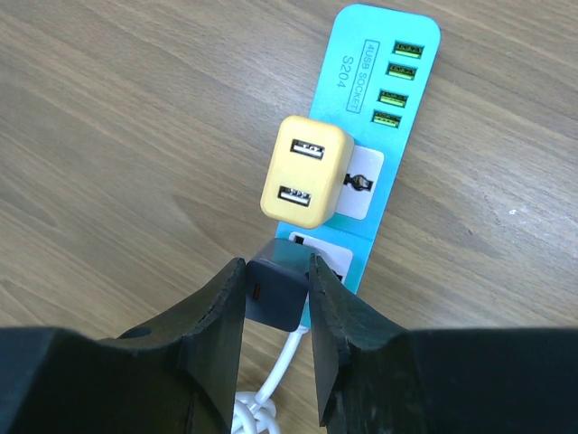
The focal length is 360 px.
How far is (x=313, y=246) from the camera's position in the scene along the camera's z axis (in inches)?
7.11

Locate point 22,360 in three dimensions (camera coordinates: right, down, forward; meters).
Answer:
(-0.025, 0.013, 0.033)

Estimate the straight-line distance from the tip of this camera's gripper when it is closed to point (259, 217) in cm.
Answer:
7.5

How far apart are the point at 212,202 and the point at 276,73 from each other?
87 millimetres

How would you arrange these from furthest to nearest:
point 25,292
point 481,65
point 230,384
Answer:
point 25,292, point 481,65, point 230,384

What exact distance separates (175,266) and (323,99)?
0.147 m

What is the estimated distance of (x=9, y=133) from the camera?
0.863 feet

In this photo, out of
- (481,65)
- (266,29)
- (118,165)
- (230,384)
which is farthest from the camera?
(118,165)

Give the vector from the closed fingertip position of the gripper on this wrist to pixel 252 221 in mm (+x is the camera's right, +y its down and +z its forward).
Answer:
(-18, -18, 72)

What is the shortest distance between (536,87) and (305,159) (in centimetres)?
12.9

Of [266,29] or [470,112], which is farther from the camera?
[266,29]

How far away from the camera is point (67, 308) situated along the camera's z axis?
271 millimetres

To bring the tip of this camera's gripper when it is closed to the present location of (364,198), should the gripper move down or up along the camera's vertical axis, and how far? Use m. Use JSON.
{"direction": "up", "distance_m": 0.029}

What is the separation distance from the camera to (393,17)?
0.158m

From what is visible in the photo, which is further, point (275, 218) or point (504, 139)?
point (504, 139)

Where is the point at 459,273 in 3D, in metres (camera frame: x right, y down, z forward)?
(0.092, 0.029, 0.193)

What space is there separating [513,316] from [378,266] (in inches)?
2.95

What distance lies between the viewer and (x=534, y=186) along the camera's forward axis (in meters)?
0.178

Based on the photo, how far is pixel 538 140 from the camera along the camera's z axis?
175 mm

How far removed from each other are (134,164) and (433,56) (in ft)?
0.624

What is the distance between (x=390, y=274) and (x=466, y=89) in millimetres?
106

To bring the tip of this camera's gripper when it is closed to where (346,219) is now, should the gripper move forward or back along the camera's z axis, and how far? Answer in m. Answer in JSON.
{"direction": "forward", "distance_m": 0.026}

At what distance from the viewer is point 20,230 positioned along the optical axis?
27.3 centimetres

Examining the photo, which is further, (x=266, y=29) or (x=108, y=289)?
(x=108, y=289)

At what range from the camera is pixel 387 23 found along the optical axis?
0.521 ft

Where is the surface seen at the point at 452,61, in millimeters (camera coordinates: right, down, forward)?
(83, -81, 181)

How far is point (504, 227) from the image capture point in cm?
18.4
